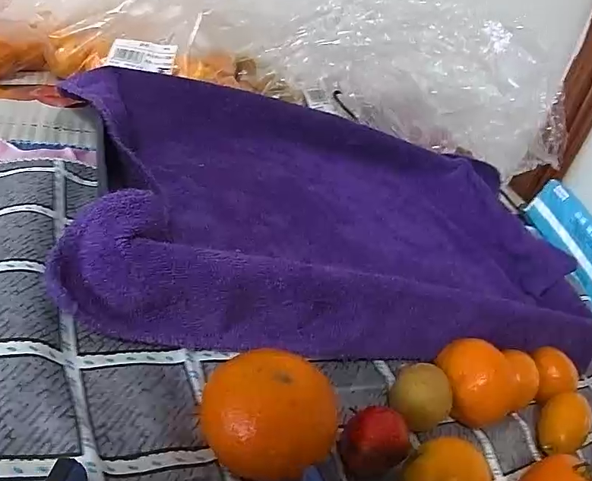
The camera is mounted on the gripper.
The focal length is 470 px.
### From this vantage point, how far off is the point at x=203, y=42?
37.2 centimetres

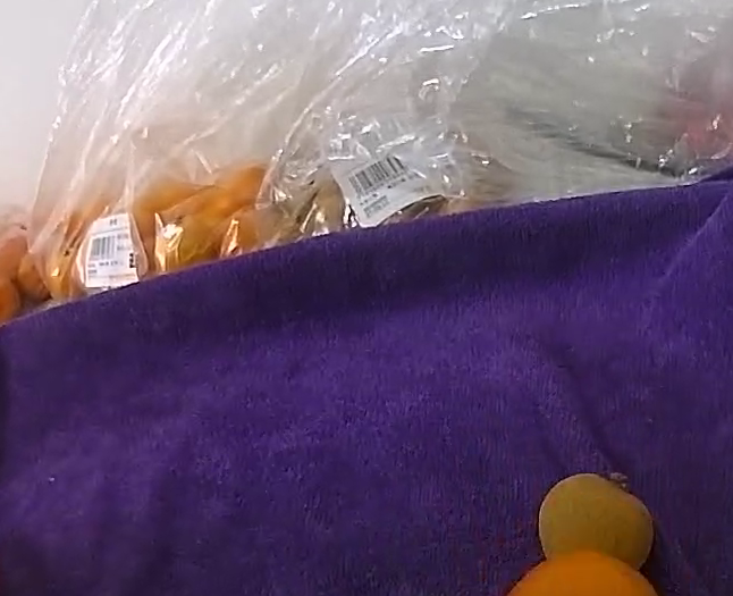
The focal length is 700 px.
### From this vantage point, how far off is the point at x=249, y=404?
23.7 centimetres

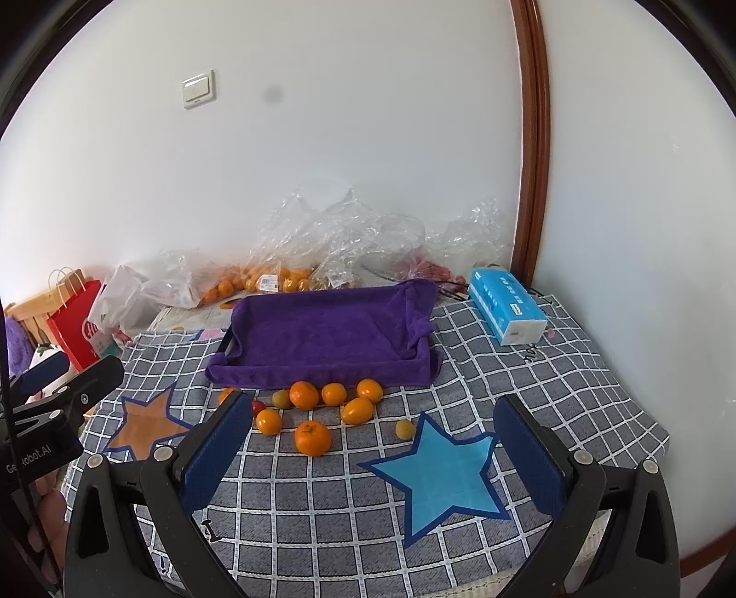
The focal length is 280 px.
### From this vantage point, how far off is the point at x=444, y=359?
41.0 centimetres

